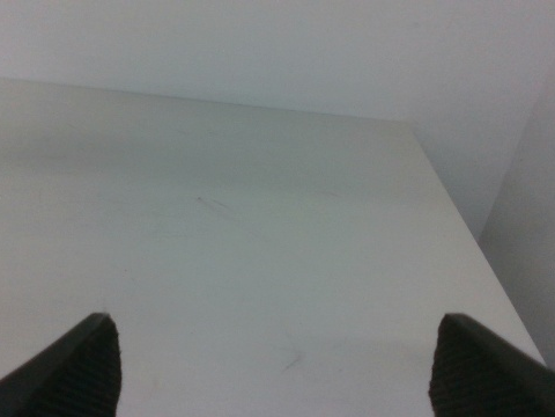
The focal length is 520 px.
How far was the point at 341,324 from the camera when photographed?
1.084 ft

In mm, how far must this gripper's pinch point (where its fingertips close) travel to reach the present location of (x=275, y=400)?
169

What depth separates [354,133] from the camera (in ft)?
2.006

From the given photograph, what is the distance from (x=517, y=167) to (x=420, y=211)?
27.4 centimetres

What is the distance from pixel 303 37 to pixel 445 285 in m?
0.346

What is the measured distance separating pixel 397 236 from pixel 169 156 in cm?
22.4

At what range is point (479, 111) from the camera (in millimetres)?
661

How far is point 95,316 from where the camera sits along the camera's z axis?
0.112m

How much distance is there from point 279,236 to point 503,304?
165 mm

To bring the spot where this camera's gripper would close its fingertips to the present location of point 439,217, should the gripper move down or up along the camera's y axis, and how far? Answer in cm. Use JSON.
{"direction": "up", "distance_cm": 2.5}

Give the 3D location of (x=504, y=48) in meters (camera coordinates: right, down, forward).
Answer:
(0.260, -0.184, 0.622)

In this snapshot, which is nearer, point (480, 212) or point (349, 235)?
point (349, 235)

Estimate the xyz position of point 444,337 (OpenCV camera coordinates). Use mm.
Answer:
(35, 27, 113)

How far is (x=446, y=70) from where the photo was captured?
63.3cm

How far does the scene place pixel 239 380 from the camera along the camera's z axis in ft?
0.921

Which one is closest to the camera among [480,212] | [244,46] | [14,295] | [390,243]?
[14,295]

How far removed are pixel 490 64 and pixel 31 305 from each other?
56.0cm

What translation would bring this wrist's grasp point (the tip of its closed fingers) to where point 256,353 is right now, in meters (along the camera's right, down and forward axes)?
(-0.012, 0.051, 0.180)

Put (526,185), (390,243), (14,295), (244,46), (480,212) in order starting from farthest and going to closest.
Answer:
(480,212) → (526,185) → (244,46) → (390,243) → (14,295)

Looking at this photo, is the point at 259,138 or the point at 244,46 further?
the point at 244,46

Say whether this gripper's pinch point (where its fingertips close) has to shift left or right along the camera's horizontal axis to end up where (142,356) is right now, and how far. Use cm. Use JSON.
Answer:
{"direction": "left", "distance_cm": 7.4}

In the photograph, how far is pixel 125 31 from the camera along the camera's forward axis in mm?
593

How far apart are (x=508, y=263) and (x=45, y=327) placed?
0.562 m

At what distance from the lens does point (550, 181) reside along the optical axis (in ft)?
1.987

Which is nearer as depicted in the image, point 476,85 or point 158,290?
point 158,290

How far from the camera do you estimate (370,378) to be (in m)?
0.297

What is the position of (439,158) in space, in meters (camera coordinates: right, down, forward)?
(0.209, -0.065, 0.693)
